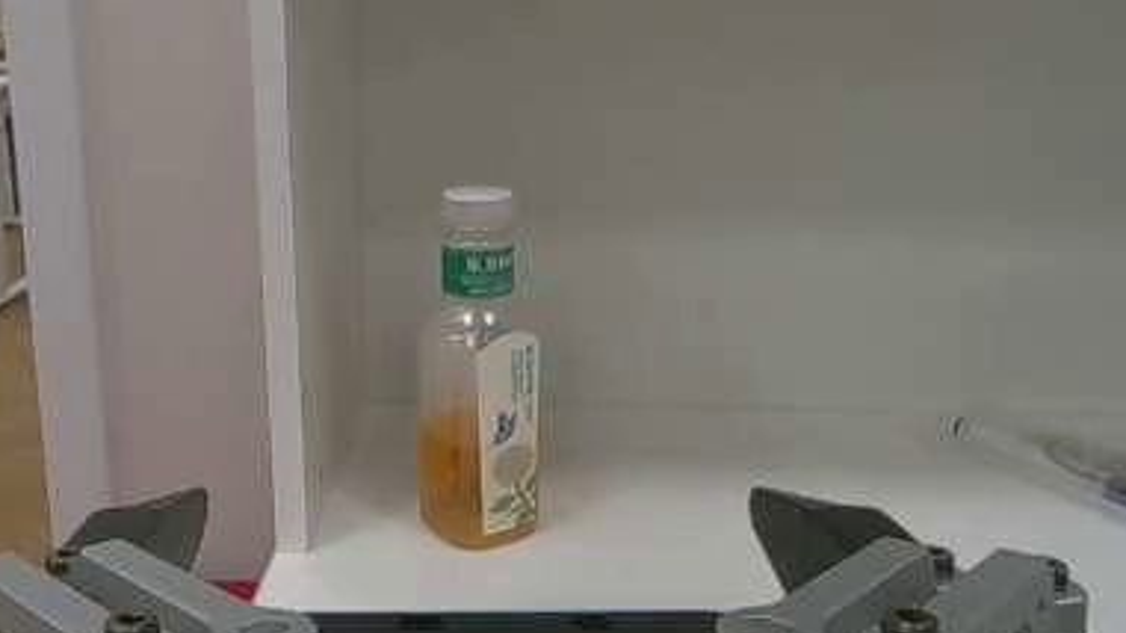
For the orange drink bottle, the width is 7 centimetres.
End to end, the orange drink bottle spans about 20 centimetres.
